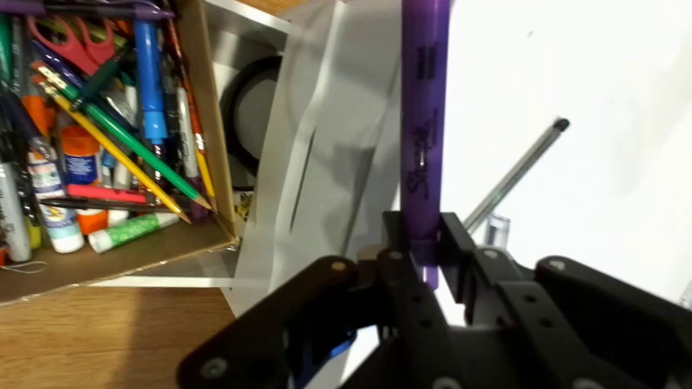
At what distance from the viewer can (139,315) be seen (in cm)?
88.8

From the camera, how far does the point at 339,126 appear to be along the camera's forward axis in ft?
1.03

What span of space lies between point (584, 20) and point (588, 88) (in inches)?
1.84

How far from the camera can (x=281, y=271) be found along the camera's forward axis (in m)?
0.35

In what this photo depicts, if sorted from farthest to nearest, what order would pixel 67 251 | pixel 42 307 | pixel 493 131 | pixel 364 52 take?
pixel 42 307 > pixel 67 251 > pixel 364 52 > pixel 493 131

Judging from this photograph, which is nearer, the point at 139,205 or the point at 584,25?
the point at 584,25

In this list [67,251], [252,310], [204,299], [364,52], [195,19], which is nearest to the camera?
[252,310]

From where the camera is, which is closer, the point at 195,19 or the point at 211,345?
the point at 211,345

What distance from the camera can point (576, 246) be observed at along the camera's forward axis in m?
0.33

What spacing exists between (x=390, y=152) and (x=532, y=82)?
4.11 inches

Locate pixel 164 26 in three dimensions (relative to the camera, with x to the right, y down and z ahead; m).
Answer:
(-0.160, -0.150, 0.347)

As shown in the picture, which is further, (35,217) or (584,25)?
(35,217)

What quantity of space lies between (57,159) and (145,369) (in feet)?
2.54

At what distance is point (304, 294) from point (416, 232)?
0.222 ft

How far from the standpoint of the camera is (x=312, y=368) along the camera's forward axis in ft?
0.36

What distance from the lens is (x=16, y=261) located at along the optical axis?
1.082ft

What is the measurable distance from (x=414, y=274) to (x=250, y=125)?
1.554ft

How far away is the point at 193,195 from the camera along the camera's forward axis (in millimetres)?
371

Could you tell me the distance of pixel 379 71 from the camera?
27.5 cm

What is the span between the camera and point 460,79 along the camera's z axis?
22.1cm

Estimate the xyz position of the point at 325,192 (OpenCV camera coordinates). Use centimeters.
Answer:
(-1.7, -0.4, 31.2)

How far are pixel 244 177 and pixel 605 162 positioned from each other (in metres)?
0.43

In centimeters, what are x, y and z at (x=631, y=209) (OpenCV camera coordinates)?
(25.8, 1.1, 36.1)
